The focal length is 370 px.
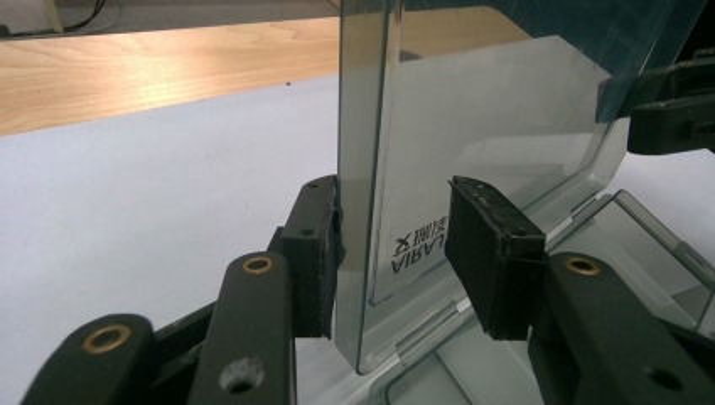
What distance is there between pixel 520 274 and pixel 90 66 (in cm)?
27.6

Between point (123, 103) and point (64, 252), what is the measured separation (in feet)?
0.378

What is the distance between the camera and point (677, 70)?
193 millimetres

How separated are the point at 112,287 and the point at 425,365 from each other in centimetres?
13.2

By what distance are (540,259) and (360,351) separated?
0.059 meters

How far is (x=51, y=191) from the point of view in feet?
0.512

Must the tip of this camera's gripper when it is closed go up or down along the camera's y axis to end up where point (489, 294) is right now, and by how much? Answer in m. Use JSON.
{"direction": "down", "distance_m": 0.017}

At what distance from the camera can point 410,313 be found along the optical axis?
0.120 m

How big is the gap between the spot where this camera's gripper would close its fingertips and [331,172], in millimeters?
103

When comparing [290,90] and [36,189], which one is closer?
[36,189]

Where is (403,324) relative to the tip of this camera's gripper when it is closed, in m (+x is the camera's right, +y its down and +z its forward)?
(0.005, 0.037, 0.004)

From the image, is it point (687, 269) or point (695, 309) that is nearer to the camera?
point (695, 309)

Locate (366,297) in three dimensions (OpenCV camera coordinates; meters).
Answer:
(0.003, 0.027, 0.105)

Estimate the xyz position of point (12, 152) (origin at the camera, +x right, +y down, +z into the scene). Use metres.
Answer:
(-0.153, -0.022, 0.161)

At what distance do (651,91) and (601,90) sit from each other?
0.035 metres

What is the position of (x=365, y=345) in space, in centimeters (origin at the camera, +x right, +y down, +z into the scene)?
(0.2, 4.2, 10.8)

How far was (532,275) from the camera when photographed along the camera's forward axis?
74 mm

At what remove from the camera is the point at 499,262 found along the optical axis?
0.073 meters

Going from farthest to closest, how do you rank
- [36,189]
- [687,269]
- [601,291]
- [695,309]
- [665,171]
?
[665,171]
[687,269]
[695,309]
[36,189]
[601,291]

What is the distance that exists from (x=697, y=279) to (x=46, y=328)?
0.995ft

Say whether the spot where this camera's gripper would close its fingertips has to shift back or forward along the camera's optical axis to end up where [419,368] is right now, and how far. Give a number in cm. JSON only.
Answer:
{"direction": "forward", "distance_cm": 4.6}

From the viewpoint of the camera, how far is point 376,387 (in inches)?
5.84

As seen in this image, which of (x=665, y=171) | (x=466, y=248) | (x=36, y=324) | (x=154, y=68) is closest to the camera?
(x=466, y=248)

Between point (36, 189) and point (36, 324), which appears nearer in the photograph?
point (36, 324)

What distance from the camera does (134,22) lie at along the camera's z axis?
1238mm

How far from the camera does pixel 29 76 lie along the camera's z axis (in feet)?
0.696

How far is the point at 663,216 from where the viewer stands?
0.940ft
